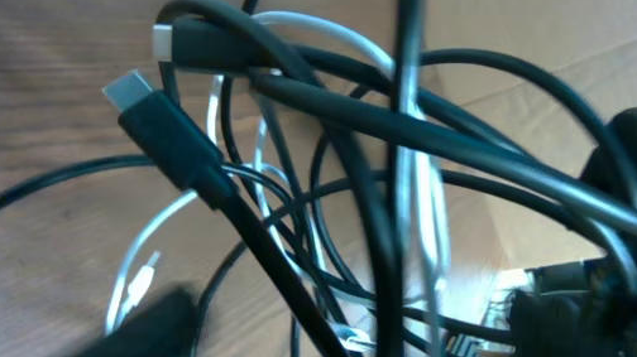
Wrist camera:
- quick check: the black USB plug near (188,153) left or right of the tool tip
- Left.
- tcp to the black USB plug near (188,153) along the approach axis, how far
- 1.8 cm.
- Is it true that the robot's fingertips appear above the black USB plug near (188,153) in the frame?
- No.
